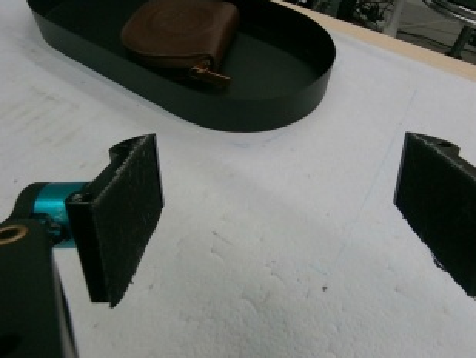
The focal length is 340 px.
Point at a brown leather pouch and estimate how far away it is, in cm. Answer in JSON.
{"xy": [179, 30], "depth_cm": 26.2}
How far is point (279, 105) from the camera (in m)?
0.23
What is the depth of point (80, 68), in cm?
27.5
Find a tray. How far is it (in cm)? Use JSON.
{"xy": [278, 60], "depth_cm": 30.2}
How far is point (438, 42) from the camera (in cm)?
155.4
